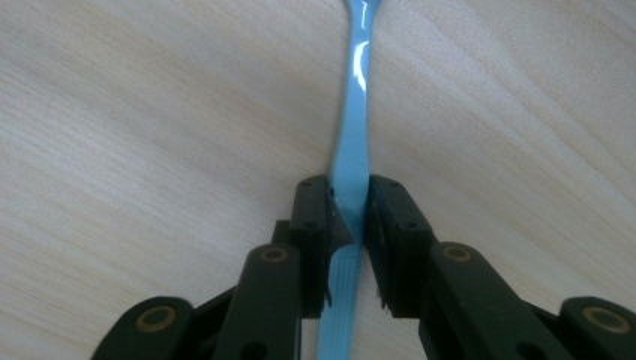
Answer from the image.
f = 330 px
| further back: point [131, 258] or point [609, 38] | Point [131, 258] |
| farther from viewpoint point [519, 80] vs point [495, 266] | Point [495, 266] |
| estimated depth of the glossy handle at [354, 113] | 10.7 centimetres |
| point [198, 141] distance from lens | 10.9 centimetres |
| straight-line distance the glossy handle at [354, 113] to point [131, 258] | 9.9 centimetres |
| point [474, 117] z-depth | 10.9 centimetres |
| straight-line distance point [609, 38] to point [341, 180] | 9.6 centimetres |
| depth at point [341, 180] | 9.4 centimetres |
